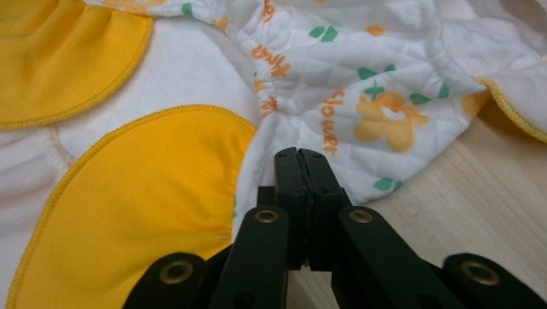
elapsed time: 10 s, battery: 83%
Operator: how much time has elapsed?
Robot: 10 seconds have elapsed.
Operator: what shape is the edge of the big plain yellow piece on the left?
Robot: rounded, like an arc
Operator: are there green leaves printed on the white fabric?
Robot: yes, there are
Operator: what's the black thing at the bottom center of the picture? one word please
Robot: gripper
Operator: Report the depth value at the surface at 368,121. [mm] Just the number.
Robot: 94
